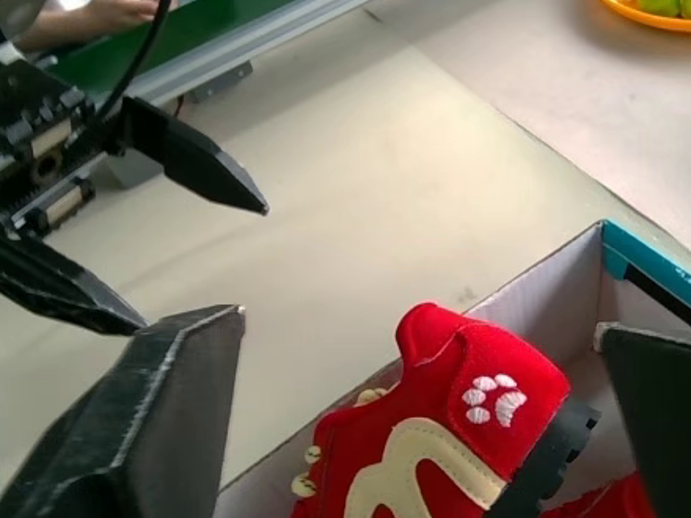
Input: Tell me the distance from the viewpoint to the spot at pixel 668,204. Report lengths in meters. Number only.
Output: 0.332
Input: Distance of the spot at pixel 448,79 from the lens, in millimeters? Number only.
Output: 468
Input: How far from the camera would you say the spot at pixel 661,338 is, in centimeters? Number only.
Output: 8.2
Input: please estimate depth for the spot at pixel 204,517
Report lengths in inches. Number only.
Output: 2.9
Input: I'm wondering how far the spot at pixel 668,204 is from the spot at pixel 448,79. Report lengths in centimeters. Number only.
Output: 19.8
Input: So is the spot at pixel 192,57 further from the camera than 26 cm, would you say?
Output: Yes
